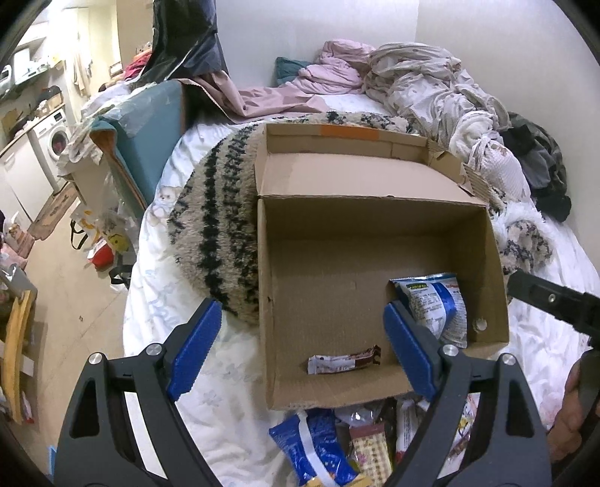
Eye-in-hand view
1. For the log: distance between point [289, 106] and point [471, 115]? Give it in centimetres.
About 70.3 centimetres.
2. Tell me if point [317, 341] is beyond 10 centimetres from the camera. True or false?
True
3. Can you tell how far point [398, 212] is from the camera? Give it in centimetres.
24.1 centimetres, roughly.
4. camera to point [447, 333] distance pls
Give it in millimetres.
Approximately 237 millimetres.
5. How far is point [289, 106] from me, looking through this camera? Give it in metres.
It's about 0.855 metres away.
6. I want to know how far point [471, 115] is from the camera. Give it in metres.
About 0.490 metres from the camera.
